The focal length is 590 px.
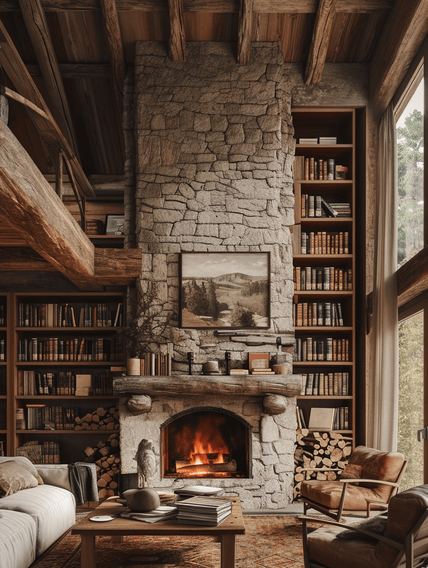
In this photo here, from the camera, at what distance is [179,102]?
6.45 m

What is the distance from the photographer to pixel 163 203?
6305mm

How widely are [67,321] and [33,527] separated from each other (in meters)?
3.05

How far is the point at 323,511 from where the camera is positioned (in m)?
4.66

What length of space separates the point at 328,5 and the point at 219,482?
483 centimetres

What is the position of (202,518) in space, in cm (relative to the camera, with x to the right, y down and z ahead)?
(-7, 148, 366)

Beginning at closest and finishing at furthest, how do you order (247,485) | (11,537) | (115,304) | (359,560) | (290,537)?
(359,560) < (11,537) < (290,537) < (247,485) < (115,304)

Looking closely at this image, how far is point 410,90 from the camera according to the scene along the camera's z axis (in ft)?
19.0

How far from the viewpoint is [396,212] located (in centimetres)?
592

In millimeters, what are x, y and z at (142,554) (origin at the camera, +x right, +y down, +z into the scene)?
(-535, 2011, 4306)

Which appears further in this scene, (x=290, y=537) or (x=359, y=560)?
(x=290, y=537)

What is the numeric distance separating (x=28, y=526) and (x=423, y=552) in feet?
8.33

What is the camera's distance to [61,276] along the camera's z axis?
23.0ft

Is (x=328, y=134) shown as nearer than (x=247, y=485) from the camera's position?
No

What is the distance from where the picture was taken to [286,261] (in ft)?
20.7

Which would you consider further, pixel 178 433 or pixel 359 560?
pixel 178 433

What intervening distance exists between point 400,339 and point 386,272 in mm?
705

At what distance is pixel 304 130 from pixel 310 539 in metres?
5.23

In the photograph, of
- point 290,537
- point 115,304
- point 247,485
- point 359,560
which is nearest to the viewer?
point 359,560

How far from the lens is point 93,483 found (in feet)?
17.6

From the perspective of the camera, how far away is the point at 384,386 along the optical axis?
5727 millimetres

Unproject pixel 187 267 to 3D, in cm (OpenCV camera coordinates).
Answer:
(-28, -17, 623)

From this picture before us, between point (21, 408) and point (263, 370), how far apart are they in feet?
9.59
